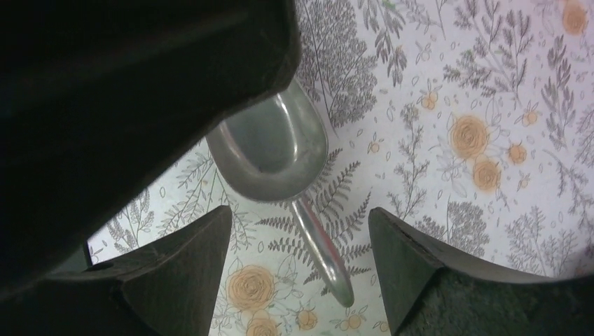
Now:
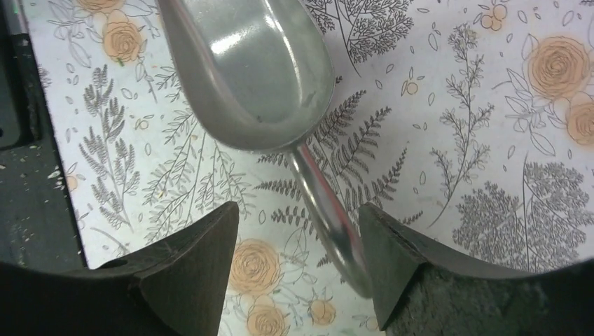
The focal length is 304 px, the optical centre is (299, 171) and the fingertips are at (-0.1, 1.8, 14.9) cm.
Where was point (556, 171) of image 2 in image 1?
[467, 208]
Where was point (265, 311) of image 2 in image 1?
[261, 322]
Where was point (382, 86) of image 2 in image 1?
[354, 145]
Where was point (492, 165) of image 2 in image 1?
[427, 204]
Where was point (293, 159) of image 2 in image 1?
[293, 204]
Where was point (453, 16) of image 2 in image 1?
[403, 97]
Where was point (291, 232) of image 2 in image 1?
[284, 257]
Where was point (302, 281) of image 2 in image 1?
[292, 296]
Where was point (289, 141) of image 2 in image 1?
[295, 194]
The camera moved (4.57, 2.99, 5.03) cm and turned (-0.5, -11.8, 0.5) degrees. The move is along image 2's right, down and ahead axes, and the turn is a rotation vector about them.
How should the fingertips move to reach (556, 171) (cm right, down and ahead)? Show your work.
Match in image 1: (467, 208)
Lens distortion: small
With the camera's turn undone = (467, 208) rotated by (0.5, 11.8, -0.5) degrees = (561, 209)
Parallax in y = 209 - 171 = 38 px
Pixels from centre = 209 - 171 = 38 px
Depth = (focal length × move down - pixels from centre × move ahead) / parallax = (304 × 2.99 - 38 × 5.03) / 38 = (908.96 - 191.14) / 38 = 717.82 / 38 = 18.9 cm
Right of the camera ≈ 16.2 cm
Down from the camera ≈ 0.0 cm
From the fingertips = (right, down, depth) - fingertips = (16.2, 0.0, 18.9) - (-0.1, 1.8, 14.9) = (16.3, -1.8, 4.0) cm
Would closing now pinch that exact spot? no
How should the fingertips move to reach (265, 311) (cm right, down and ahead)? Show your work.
Match in image 1: (261, 322)
Lens distortion: small
With the camera's turn undone = (261, 322) rotated by (0.5, 11.8, -0.5) degrees = (325, 318)
Parallax in x = 325 - 265 = 60 px
Pixels from centre = 325 - 299 = 26 px
Depth = (focal length × move right - pixels from centre × move ahead) / parallax = (304 × 4.57 - 26 × 5.03) / 60 = (1389.28 - 130.78) / 60 = 1258.5 / 60 = 21.0 cm
Right of the camera = (x - centre x) × depth / focal length = (265 - 299) × 21.0 / 304 = -2.3 cm
Down from the camera = (y - centre y) × depth / focal length = (311 - 171) × 21.0 / 304 = 9.7 cm
From the fingertips = (right, down, depth) - fingertips = (-2.3, 9.7, 21.0) - (-0.1, 1.8, 14.9) = (-2.2, 7.9, 6.1) cm
Would closing now pinch that exact spot? no
